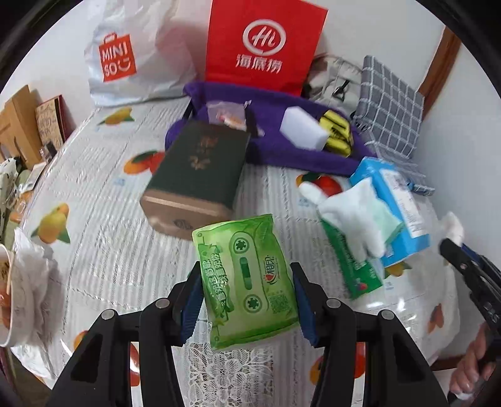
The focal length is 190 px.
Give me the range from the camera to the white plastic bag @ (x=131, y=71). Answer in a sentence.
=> It's about 22.6 cm away.
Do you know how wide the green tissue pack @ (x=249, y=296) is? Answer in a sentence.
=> It measures about 5.0 cm.
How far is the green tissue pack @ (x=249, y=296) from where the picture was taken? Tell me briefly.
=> 9.7 cm from the camera.
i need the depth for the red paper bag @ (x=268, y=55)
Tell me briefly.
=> Somewhere near 29.3 cm.
